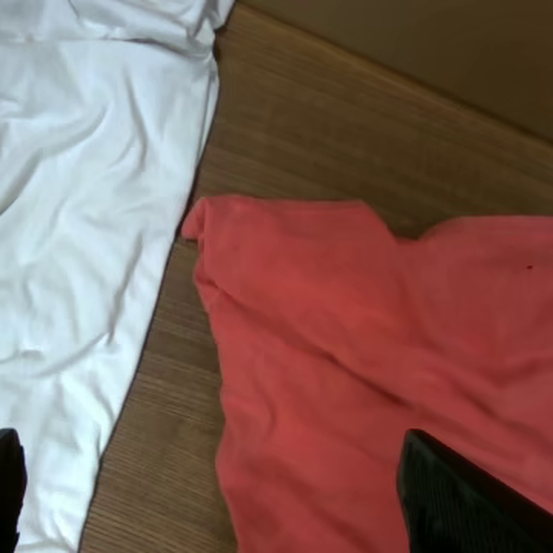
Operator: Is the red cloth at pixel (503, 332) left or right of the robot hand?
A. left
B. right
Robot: B
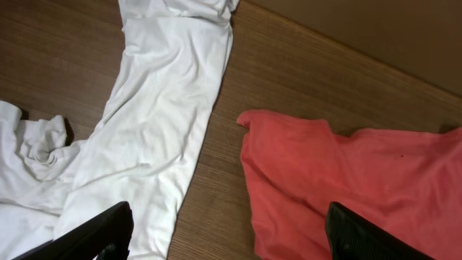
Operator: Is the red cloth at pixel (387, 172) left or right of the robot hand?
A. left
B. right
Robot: B
